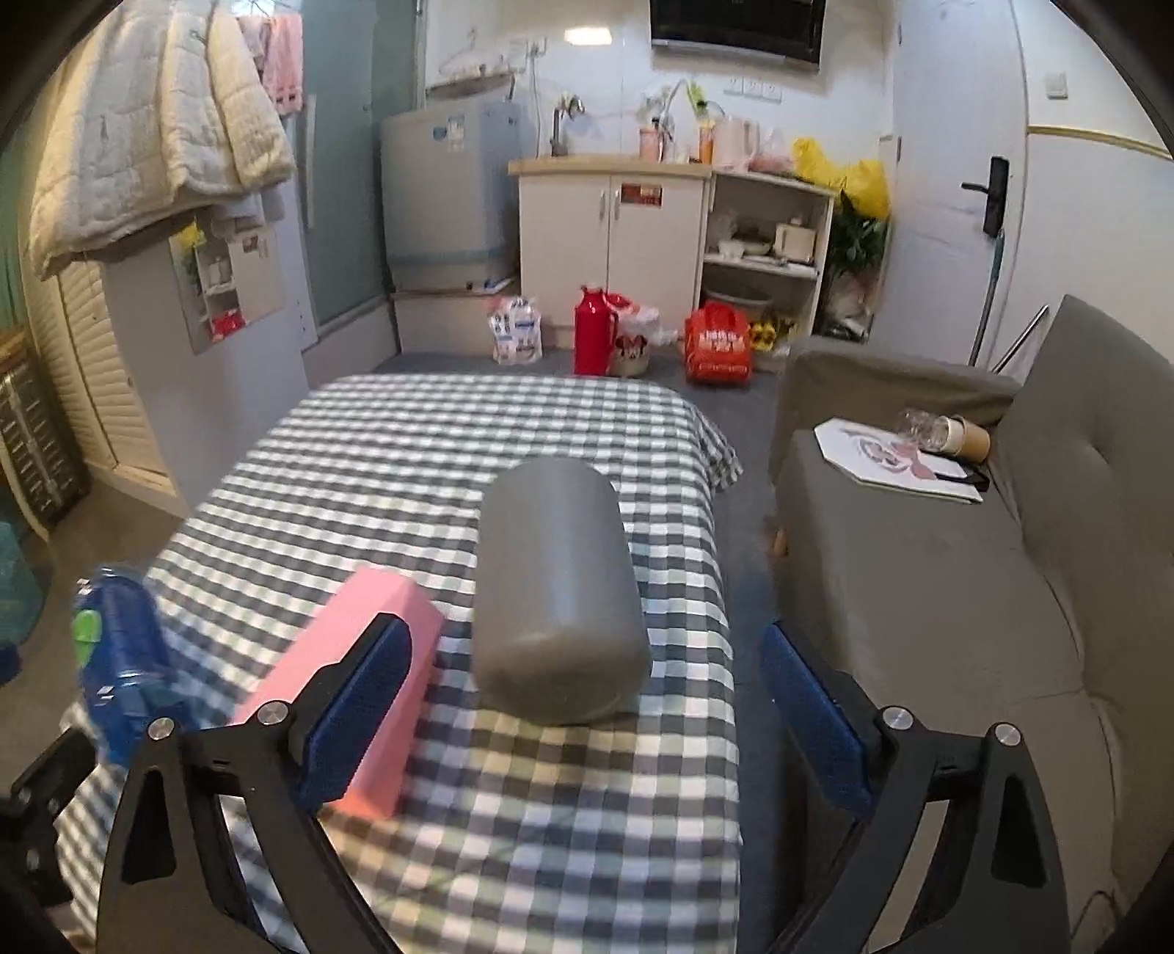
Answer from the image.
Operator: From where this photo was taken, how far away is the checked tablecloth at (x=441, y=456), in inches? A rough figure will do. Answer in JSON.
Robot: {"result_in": 13}
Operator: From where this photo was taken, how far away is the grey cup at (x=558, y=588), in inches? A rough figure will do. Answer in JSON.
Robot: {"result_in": 6}
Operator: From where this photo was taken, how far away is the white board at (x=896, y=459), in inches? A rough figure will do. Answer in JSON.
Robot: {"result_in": 27}
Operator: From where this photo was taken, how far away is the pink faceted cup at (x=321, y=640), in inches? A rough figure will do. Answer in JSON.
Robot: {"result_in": 6}
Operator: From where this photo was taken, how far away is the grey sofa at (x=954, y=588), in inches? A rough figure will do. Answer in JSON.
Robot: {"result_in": 18}
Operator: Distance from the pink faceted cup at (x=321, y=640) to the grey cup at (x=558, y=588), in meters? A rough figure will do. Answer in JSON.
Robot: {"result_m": 0.10}
